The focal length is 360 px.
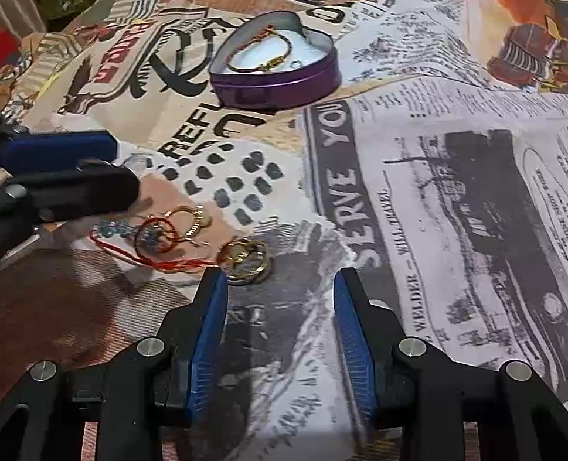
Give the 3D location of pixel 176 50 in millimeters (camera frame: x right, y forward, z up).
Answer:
(-110, 322, 180)

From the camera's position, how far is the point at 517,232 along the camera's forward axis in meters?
0.171

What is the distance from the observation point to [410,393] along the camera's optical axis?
7.1 cm

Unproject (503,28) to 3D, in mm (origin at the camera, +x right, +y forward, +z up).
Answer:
(271, 330, 235)

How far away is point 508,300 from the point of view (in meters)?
0.146

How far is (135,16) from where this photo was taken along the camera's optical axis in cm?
83.9

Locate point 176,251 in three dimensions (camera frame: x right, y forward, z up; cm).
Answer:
(-5.0, 16.6, -1.0)

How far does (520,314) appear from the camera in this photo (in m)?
0.141

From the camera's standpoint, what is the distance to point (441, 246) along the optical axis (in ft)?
0.521

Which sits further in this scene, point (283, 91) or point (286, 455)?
point (283, 91)

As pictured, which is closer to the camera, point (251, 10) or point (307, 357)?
point (307, 357)

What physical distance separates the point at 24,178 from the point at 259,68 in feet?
0.665

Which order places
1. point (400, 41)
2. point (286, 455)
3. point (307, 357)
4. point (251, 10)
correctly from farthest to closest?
point (251, 10)
point (400, 41)
point (307, 357)
point (286, 455)

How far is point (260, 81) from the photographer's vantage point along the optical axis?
249 mm

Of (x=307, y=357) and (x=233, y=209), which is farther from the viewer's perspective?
(x=233, y=209)

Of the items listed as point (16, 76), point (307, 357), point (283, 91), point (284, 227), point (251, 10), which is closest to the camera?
point (307, 357)

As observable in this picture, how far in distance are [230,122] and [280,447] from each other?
23.2cm

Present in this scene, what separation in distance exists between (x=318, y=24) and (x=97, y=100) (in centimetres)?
23.0

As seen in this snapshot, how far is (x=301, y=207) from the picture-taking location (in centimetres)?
18.0

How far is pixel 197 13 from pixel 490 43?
1.403 feet

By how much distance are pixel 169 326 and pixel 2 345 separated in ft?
0.370

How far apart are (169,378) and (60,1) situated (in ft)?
6.006

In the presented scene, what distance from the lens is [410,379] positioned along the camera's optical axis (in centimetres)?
7.4
